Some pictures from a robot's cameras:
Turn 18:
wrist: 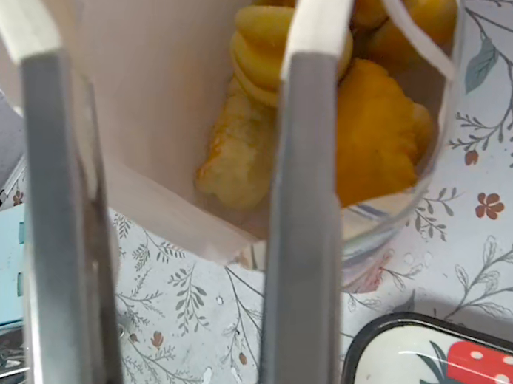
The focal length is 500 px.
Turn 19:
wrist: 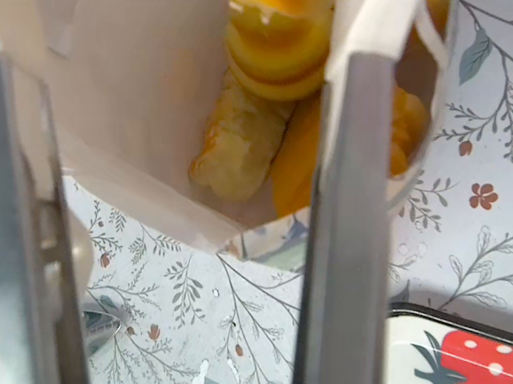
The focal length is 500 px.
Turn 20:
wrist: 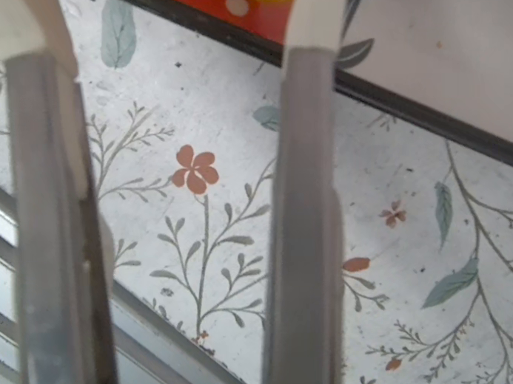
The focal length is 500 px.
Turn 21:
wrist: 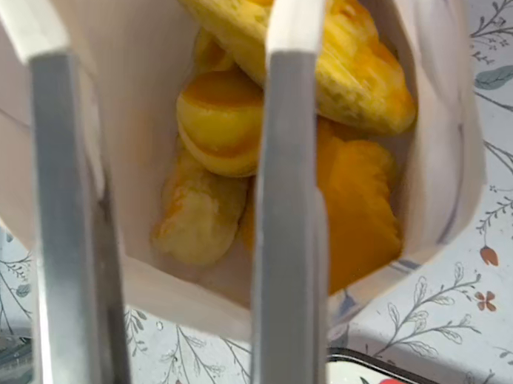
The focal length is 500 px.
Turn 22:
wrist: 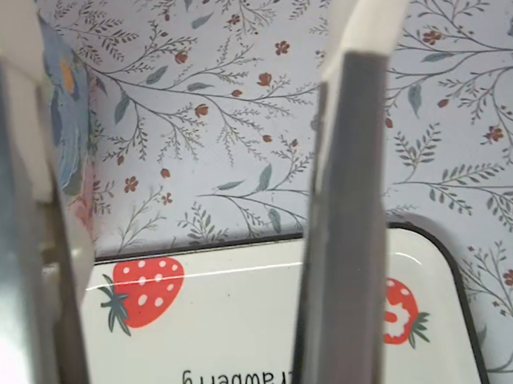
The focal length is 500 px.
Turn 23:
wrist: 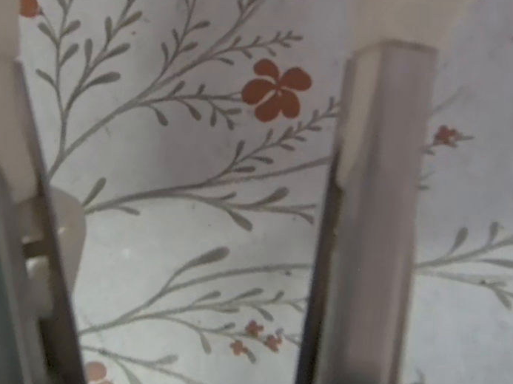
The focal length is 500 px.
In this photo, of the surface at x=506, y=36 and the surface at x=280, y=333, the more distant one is the surface at x=280, y=333.
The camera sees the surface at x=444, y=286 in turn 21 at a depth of 14.2 inches.
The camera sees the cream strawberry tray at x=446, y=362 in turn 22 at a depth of 16.2 inches.
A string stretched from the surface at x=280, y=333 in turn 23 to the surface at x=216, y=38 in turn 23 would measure 2.7 inches.
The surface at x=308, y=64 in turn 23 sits 4.3 inches from the camera.
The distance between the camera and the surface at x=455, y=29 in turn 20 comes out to 6.6 inches.
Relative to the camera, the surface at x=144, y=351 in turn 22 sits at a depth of 18.0 inches.
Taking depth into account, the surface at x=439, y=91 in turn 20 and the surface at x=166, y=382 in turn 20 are 6.6 inches apart.
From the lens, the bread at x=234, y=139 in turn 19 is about 11.4 inches away.
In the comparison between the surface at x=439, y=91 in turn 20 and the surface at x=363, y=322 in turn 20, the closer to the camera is the surface at x=439, y=91 in turn 20.
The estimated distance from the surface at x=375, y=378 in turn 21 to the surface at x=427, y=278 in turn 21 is 2.7 inches.
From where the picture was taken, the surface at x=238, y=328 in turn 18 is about 16.3 inches away.
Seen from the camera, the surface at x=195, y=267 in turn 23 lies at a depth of 5.0 inches.
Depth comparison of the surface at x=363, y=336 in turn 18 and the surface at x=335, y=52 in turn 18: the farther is the surface at x=363, y=336 in turn 18.
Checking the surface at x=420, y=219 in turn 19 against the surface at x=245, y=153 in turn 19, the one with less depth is the surface at x=245, y=153 in turn 19.
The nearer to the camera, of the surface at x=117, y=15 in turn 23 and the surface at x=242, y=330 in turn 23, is the surface at x=117, y=15 in turn 23.
